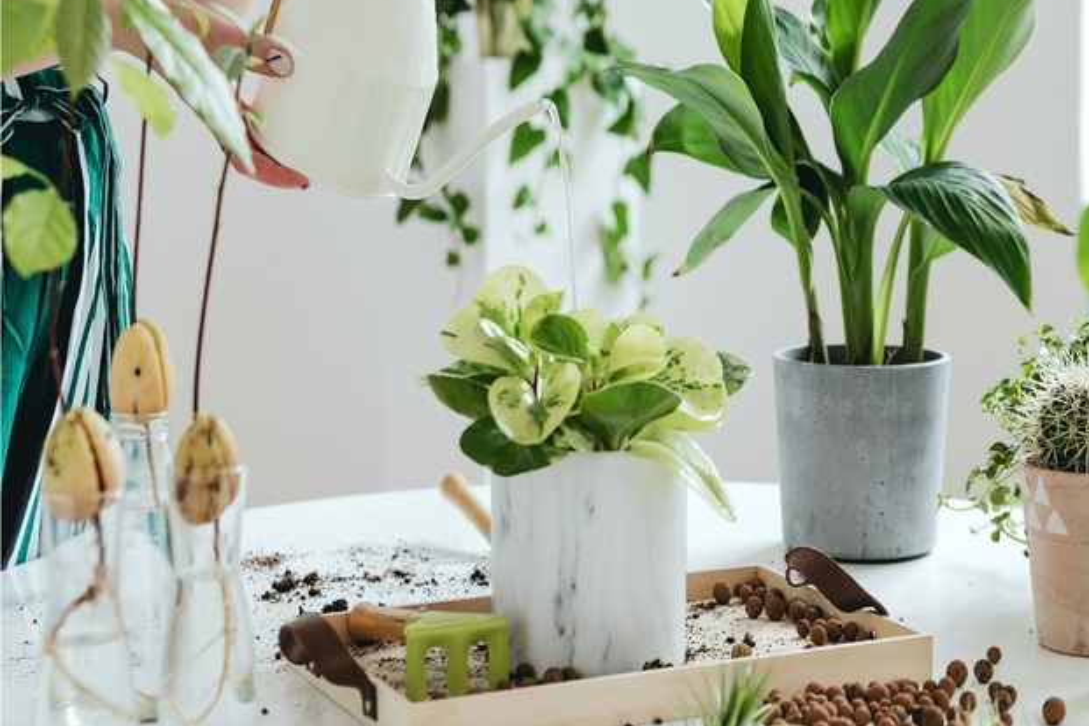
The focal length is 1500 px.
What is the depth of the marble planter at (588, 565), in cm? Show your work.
Edge pixels: (588, 453), (588, 677)
Physical size ≈ 13.9 cm
Size in pixels = 677 - 453 = 224 px
Depth = focal length × physical size / size in pixels = 1500 × 13.9 / 224 = 93.1 cm
